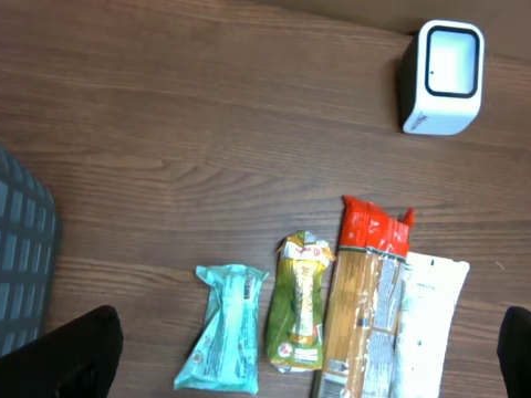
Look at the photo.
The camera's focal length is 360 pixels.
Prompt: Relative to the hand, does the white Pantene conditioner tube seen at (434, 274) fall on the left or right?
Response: Right.

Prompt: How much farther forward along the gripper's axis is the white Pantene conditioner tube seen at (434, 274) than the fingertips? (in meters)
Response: 0.267 meters.

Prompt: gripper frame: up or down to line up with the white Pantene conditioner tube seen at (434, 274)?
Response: Down.

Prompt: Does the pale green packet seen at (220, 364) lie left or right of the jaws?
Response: Left.

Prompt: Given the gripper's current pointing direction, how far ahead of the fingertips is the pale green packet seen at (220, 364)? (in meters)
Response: 0.172 meters.

